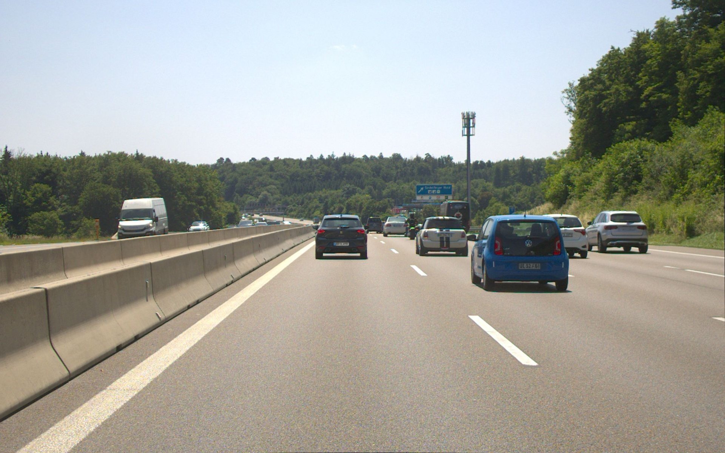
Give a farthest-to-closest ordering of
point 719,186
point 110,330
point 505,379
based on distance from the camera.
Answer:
point 719,186, point 110,330, point 505,379

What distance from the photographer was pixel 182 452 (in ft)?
26.7

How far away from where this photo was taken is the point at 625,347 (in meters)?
14.7

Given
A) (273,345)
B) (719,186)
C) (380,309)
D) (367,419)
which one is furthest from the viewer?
(719,186)

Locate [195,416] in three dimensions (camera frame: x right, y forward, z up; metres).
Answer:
(-1.22, 9.58, -1.43)

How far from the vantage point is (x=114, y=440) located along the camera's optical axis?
28.2ft

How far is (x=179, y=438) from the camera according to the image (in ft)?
28.7

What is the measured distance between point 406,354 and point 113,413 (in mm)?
4619

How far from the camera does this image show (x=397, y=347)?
47.7ft

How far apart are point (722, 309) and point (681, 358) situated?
7.18 meters

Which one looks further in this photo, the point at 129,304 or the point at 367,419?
the point at 129,304

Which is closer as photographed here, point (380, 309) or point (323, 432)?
point (323, 432)

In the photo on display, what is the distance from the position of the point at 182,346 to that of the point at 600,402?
571cm

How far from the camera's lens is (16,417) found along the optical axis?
30.5 feet

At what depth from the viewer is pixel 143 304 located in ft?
51.7

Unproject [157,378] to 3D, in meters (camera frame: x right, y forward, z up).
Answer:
(-1.84, 11.76, -1.42)

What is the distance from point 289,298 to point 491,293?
154 inches

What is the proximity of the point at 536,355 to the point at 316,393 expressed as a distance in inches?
141

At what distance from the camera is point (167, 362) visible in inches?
516

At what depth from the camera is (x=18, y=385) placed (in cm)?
971

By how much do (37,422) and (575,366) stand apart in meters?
5.69

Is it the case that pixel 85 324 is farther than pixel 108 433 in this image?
Yes

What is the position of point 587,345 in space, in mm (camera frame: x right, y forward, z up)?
(2596, 14775, -1408)
